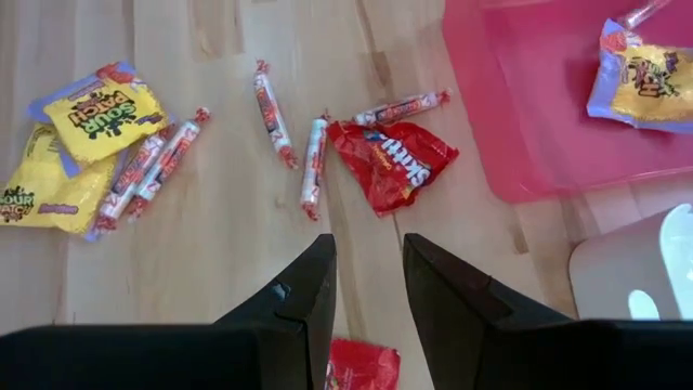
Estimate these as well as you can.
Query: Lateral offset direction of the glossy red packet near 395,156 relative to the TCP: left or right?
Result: right
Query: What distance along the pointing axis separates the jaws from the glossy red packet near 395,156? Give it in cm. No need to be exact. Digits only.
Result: 13
